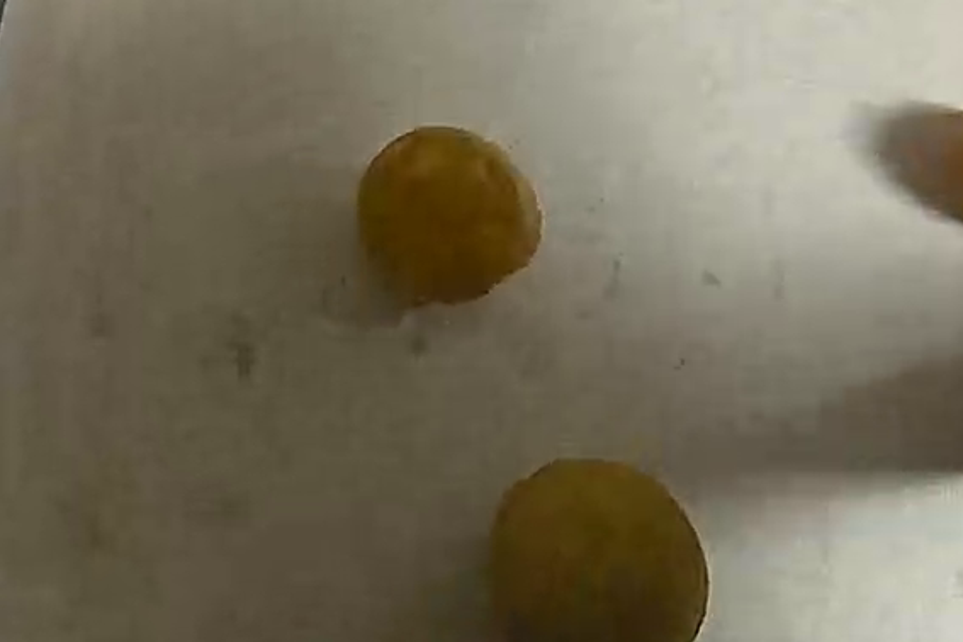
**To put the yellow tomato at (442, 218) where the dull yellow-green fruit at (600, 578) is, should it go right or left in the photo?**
Right

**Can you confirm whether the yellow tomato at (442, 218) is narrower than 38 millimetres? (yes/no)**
Yes

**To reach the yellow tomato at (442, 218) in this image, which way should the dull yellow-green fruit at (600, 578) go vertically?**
Up

